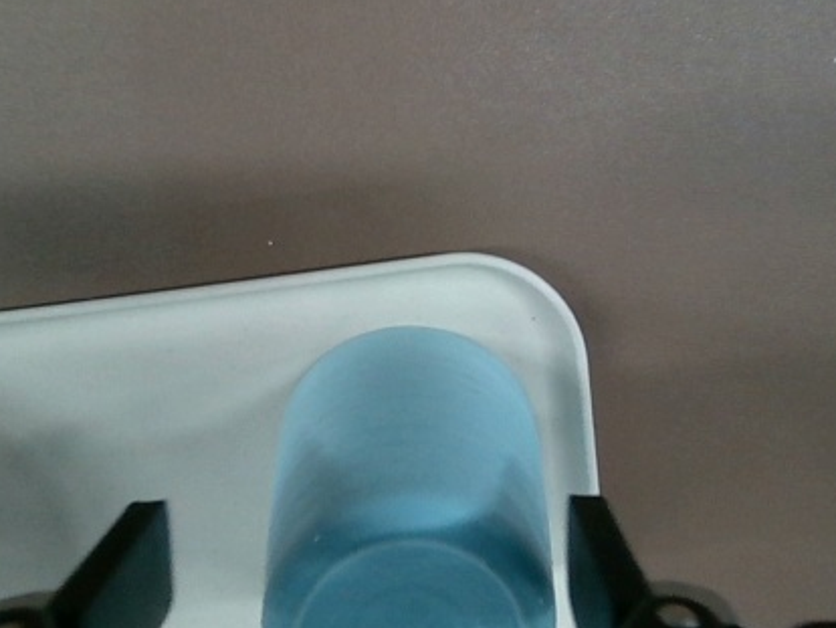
The lateral shift required before the jaws line up with the light blue cup at (410, 566) is 0.9 cm right.
